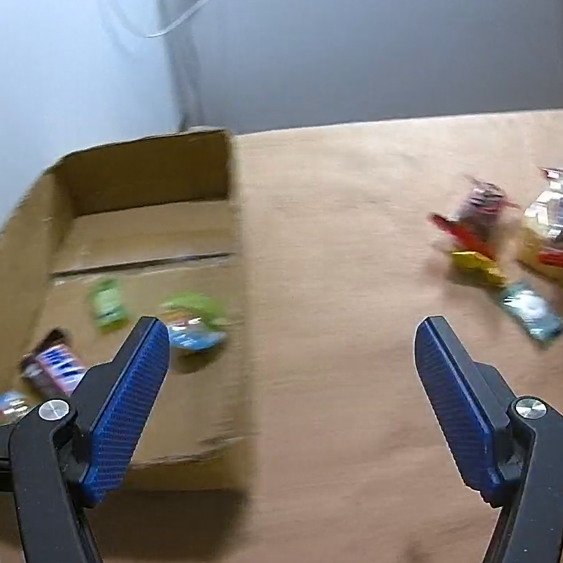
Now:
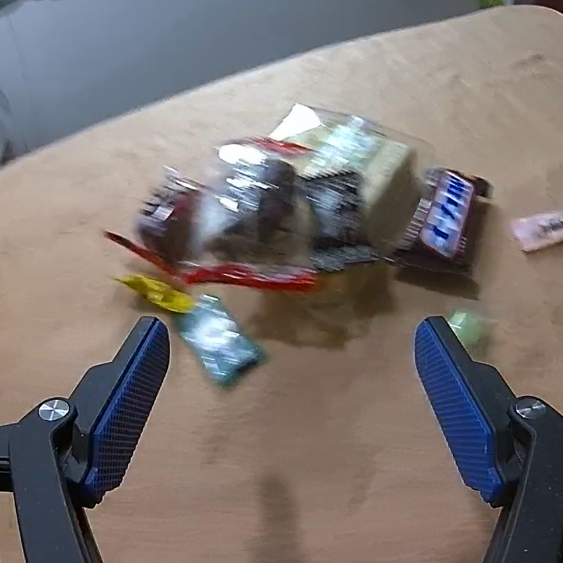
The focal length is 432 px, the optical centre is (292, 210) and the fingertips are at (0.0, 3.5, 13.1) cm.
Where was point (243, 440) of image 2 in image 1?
[556, 385]
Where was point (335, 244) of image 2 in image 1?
out of view
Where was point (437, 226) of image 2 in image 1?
out of view
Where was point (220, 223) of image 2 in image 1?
[560, 222]
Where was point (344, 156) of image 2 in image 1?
out of view
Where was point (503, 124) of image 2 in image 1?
out of view
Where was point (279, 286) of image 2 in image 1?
out of view
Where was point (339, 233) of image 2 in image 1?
out of view
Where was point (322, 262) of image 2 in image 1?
out of view
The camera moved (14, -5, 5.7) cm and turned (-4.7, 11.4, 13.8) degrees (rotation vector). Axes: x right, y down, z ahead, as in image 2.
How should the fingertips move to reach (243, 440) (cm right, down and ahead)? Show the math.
In image 1: (556, 385)
Lens distortion: too large to triangulate
Depth ≈ 16.2 cm
Right of the camera ≈ -2.0 cm
Down from the camera ≈ 9.7 cm
From the fingertips = (right, down, depth) - fingertips = (-2.0, 9.7, 16.2) - (0.0, 3.5, 13.1) = (-2.0, 6.2, 3.1) cm
Between the fingers? no
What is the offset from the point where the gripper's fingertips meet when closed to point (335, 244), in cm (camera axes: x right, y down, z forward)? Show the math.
In image 1: out of view, so can't triangulate
Depth ≈ 18.7 cm
Right of the camera = (x - centre x) · depth / focal length = (335 - 292) · 18.7 / 432 = 1.9 cm
Down from the camera = (y - centre y) · depth / focal length = (244 - 210) · 18.7 / 432 = 1.5 cm
From the fingertips = (right, down, depth) - fingertips = (1.9, 1.5, 18.7) - (0.0, 3.5, 13.1) = (1.9, -2.0, 5.6) cm
Between the fingers? no
